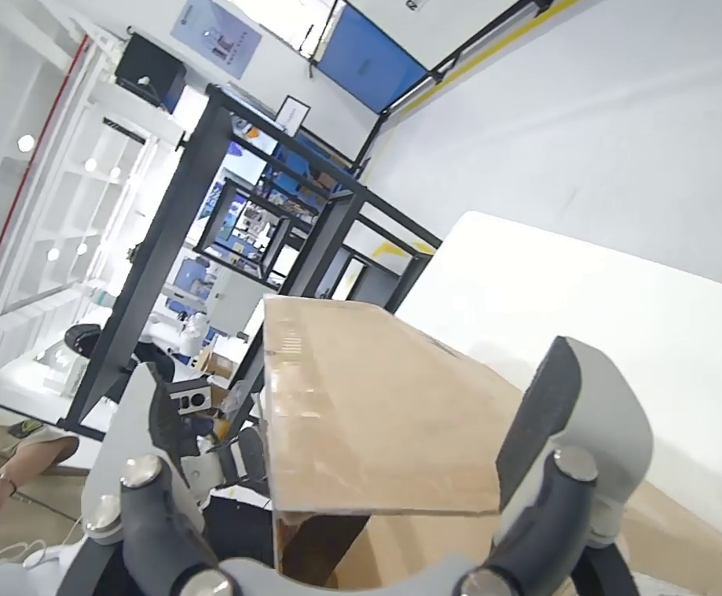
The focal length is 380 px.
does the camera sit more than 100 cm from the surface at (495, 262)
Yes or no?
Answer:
no
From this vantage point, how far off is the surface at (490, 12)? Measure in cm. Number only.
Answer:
259
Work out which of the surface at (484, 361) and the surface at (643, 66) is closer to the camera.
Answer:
surface at (484, 361)
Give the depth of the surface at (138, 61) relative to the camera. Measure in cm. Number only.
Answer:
311
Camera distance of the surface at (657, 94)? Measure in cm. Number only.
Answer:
122
